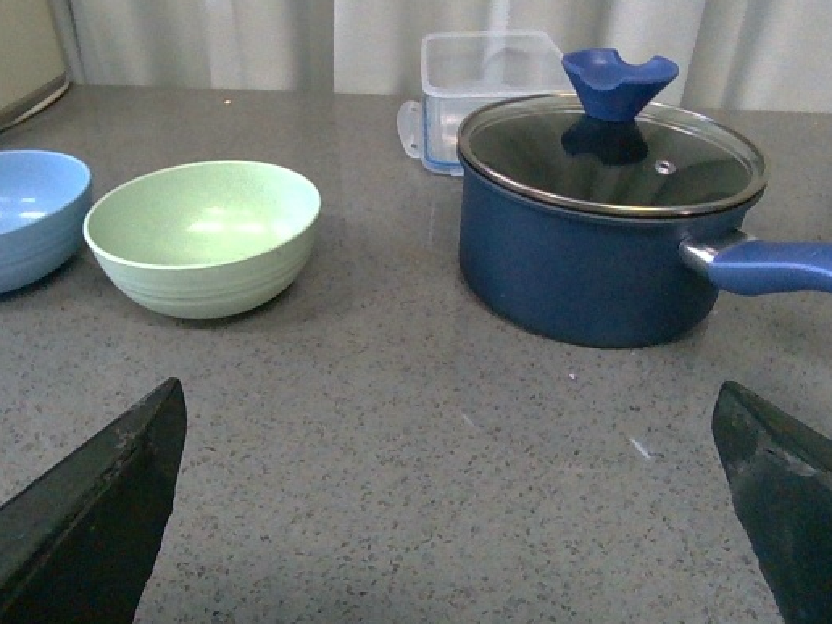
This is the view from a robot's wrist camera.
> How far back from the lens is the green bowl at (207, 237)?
about 16.4 inches
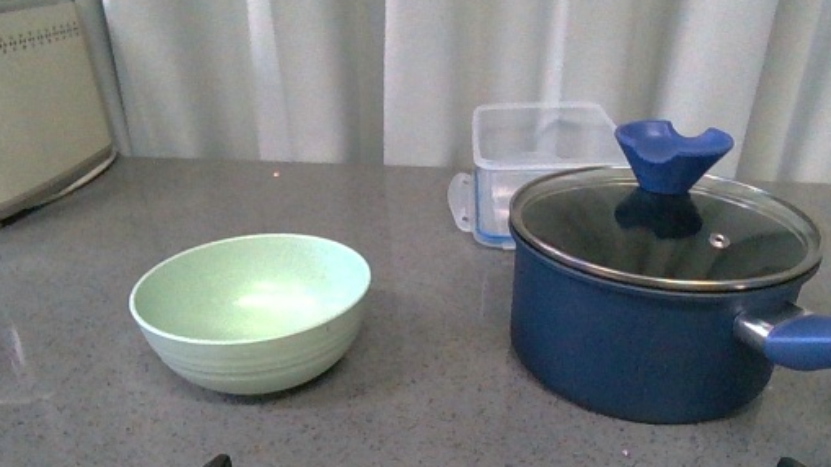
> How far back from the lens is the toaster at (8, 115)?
about 22.0 inches
